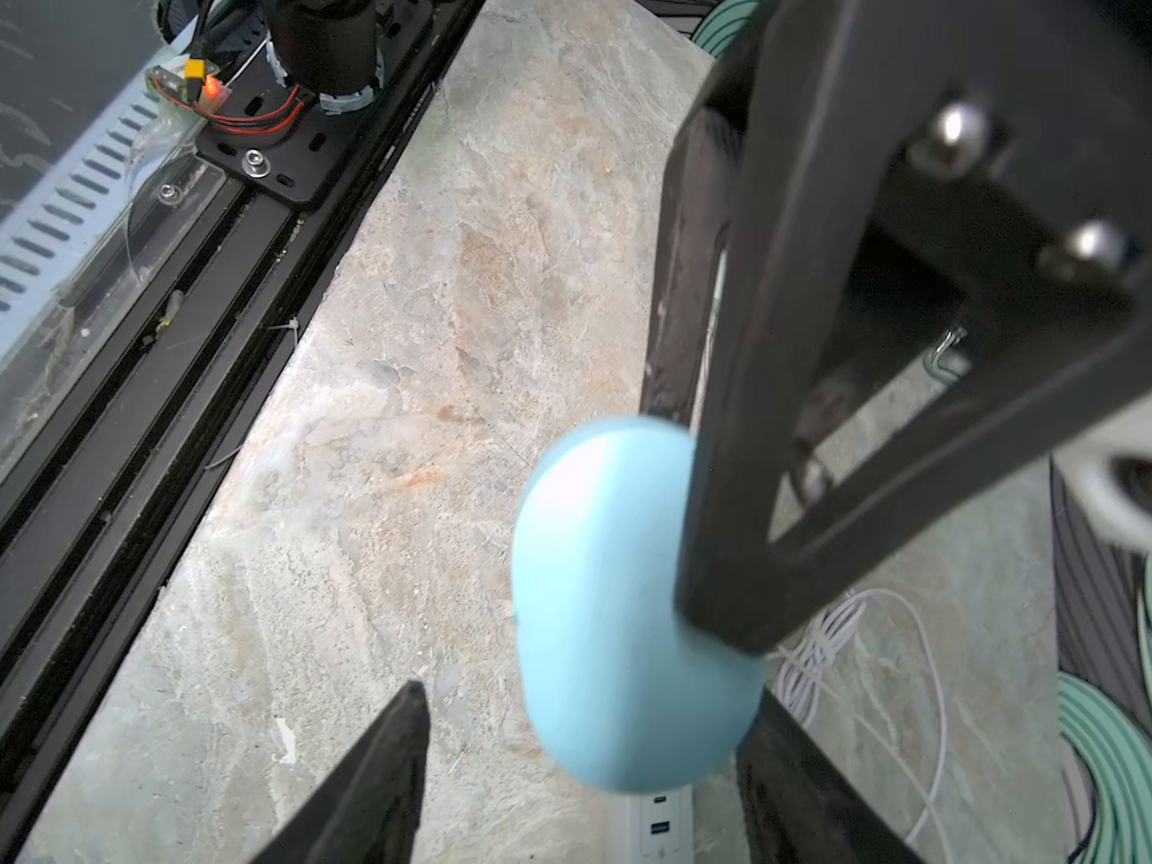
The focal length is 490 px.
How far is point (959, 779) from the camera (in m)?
0.395
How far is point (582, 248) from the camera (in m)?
0.393
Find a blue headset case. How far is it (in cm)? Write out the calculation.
Position in the image: (612, 600)
Edges: (567, 435), (677, 788)
Size in the image = √((677 − 567)² + (788 − 435)²) = 370 px
Actual size ≈ 5.5 cm
Depth = focal length × actual size ÷ size in the image = 490 × 5.5 ÷ 370 = 7.3 cm
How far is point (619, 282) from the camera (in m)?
0.397
